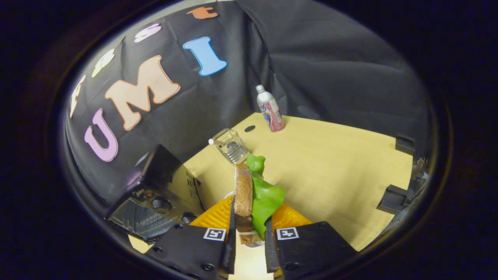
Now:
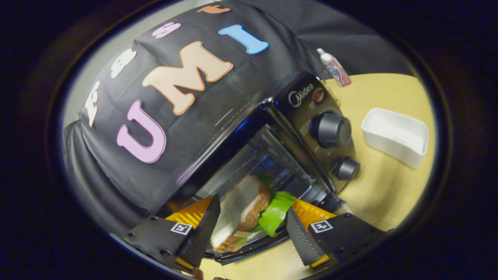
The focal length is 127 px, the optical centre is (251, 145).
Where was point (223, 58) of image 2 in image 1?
[173, 78]
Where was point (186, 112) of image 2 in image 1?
[133, 129]
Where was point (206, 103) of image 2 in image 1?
[150, 122]
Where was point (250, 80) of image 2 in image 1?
[191, 104]
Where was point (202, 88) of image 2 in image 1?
[148, 108]
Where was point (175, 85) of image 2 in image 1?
[127, 103]
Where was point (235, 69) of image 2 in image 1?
[182, 92]
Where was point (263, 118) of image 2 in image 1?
[123, 198]
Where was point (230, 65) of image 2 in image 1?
[177, 87]
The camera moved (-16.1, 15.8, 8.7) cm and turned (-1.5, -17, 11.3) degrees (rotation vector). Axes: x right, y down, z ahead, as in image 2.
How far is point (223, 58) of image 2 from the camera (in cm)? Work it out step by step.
Match in image 1: (173, 78)
Lens distortion: too large to triangulate
Estimated depth ≈ 46.6 cm
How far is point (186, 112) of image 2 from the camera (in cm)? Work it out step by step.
Match in image 1: (133, 129)
Lens distortion: too large to triangulate
Estimated depth ≈ 49.1 cm
